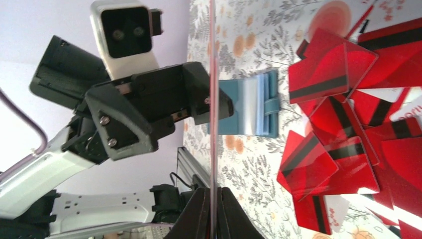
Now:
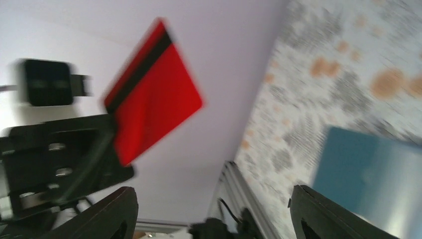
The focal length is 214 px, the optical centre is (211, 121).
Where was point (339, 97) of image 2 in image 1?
[222, 64]
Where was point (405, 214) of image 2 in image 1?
[252, 118]
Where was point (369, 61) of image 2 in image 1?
[230, 34]
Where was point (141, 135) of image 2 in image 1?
moved
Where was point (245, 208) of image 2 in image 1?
[194, 175]
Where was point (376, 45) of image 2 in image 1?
[230, 23]
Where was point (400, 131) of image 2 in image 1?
[248, 72]
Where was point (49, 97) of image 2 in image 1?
moved
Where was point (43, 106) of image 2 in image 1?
moved
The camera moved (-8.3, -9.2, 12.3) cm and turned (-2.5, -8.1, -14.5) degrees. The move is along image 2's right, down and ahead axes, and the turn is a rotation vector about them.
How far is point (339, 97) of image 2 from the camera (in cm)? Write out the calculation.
Same point in image 1: (222, 64)
Lens distortion: small
Without the rotation = (222, 64) rotated by (2.5, 8.1, 14.5) degrees = (269, 61)
Parallax in x = 269 - 339 = -70 px
Pixels from centre = 269 - 211 = 58 px
Depth = (focal length * move right - pixels from centre * move ahead) / parallax = (214 * (-8.3) - 58 * 12.3) / (-70) = (-1776.2 - 713.4) / (-70) = -2489.6 / (-70) = 35.6 cm
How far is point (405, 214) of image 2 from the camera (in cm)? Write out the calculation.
Same point in image 1: (252, 118)
Lens distortion: small
Without the rotation = (252, 118) rotated by (2.5, 8.1, 14.5) degrees = (285, 123)
Parallax in x = 285 - 405 = -120 px
Pixels from centre = 285 - 211 = 74 px
Depth = (focal length * move right - pixels from centre * move ahead) / parallax = (214 * (-8.3) - 74 * 12.3) / (-120) = (-1776.2 - 910.2) / (-120) = -2686.4 / (-120) = 22.4 cm
